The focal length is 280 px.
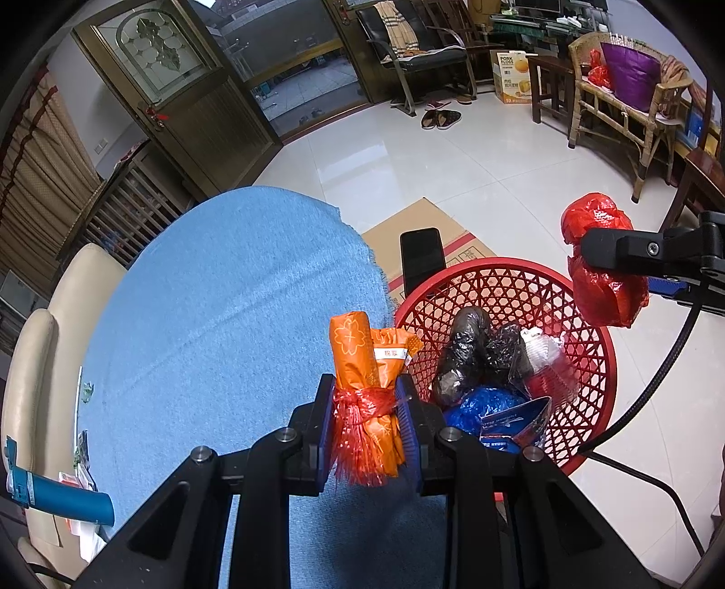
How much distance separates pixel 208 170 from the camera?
1525 mm

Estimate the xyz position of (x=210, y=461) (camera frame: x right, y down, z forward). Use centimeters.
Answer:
(-4.3, 4.3, 6.3)

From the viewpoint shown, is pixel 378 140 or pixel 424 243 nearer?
pixel 424 243

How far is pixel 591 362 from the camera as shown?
233 mm

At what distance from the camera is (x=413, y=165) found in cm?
137.2

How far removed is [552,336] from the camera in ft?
0.938

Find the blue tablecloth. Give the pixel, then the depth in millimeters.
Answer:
[227,308], 338 millimeters

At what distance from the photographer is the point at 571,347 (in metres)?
0.266

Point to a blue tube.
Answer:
[64, 499]

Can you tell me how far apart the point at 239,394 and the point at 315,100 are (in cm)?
277.4

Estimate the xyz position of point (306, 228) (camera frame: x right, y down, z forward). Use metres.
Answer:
(-0.074, -0.109, 0.359)

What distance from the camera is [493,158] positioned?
1196 mm

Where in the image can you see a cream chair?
(41, 354)

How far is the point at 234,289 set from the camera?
352mm

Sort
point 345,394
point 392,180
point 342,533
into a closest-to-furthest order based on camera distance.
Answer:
1. point 345,394
2. point 342,533
3. point 392,180

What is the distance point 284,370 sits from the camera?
26.1 centimetres

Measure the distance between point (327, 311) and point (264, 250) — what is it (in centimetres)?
16.1

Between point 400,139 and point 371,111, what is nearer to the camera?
point 400,139

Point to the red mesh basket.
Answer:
[585, 317]

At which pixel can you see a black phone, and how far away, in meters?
(422,258), 0.479 meters

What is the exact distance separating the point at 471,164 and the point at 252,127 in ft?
5.680

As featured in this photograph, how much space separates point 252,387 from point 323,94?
276.9cm
